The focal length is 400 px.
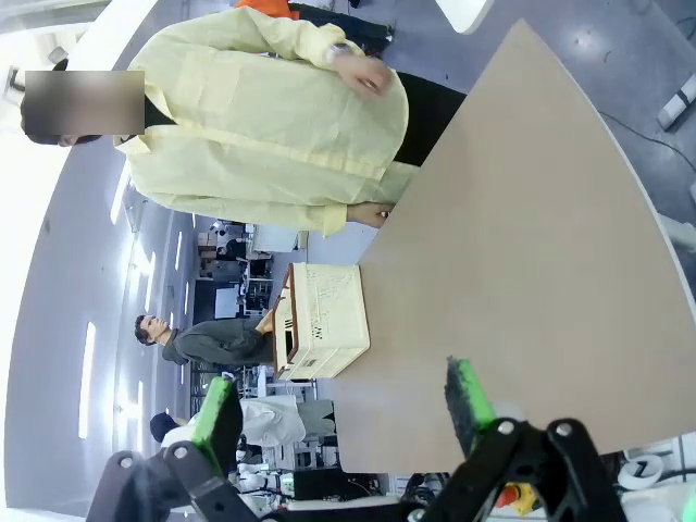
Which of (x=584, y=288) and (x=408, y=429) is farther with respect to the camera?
(x=408, y=429)

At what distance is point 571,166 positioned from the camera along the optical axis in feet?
1.354

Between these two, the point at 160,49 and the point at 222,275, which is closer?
the point at 160,49

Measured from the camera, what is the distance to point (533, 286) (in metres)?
0.477

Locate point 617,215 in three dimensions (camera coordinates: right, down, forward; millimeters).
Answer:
(291, -61, 348)

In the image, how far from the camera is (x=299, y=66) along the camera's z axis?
28.83 inches

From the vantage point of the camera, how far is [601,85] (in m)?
0.968

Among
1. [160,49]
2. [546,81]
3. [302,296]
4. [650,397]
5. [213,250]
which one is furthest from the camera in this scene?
[213,250]

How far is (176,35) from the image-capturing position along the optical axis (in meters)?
0.665

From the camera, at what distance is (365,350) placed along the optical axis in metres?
1.047

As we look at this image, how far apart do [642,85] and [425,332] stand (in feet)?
3.183

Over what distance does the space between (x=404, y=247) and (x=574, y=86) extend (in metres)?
0.535

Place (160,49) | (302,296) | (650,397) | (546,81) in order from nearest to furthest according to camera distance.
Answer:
(650,397)
(546,81)
(160,49)
(302,296)

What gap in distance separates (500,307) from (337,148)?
0.497 meters

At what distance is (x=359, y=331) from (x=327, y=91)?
55.9 centimetres

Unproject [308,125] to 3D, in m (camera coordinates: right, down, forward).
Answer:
(-0.071, -0.309, 0.790)

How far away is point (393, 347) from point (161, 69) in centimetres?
78.7

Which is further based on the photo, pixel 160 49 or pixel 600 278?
pixel 160 49

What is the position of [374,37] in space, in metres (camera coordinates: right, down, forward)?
(0.236, -1.714, 2.534)

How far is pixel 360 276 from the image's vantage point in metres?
1.037

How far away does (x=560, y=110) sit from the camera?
42.4 centimetres

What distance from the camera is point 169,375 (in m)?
4.992

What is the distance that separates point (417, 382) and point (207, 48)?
31.53 inches
